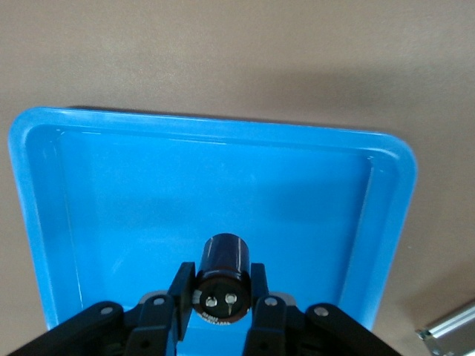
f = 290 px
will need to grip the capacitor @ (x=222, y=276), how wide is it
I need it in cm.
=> Around 2.7 cm across.
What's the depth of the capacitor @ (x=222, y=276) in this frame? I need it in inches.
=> It's roughly 5.4 in from the lens.
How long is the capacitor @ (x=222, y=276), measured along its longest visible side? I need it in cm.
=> I'd say 5.3 cm.
